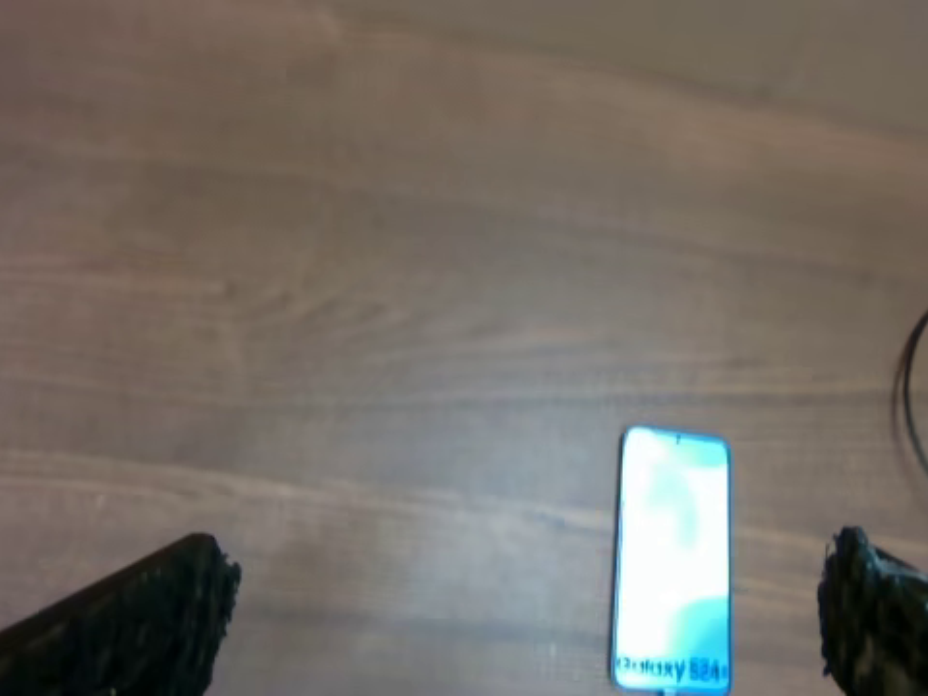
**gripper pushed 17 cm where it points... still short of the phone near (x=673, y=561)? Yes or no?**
Yes.

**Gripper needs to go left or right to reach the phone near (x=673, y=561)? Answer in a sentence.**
The answer is right.

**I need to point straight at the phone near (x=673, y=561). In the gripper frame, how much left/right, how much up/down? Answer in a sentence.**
Go 8.9 cm to the right and 22.5 cm down.

